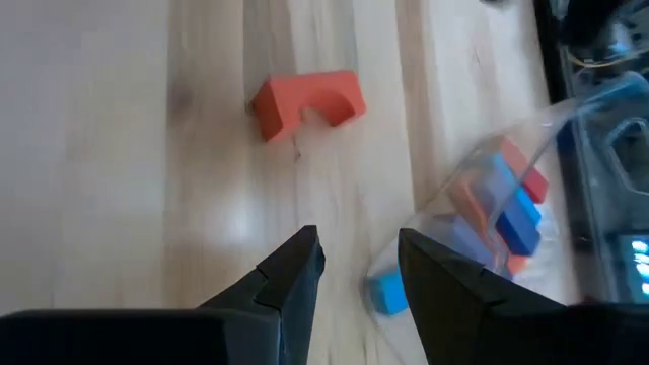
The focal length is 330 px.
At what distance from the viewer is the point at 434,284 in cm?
7.7

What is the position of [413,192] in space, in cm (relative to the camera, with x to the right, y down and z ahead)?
(6.3, 0.7, 25.9)

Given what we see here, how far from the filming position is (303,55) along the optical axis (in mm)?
230

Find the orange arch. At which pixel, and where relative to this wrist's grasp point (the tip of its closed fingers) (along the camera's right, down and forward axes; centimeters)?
[307, 101], offset (-2.5, -6.7, 8.8)

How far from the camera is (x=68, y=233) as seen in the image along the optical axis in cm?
15.0

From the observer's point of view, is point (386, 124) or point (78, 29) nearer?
point (78, 29)

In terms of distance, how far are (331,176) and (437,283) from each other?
0.505 ft

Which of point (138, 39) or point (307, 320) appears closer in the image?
point (307, 320)

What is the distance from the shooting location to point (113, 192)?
16.2 cm

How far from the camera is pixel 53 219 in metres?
0.149

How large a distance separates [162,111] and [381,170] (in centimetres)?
15.0

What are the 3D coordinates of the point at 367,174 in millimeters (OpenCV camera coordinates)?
(26, -6, 240)

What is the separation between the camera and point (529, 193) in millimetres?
299

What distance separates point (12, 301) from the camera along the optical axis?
0.138m

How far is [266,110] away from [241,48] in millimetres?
49

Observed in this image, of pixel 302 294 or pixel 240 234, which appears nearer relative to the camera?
pixel 302 294

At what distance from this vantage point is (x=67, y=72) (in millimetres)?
160

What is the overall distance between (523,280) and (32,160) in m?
0.369
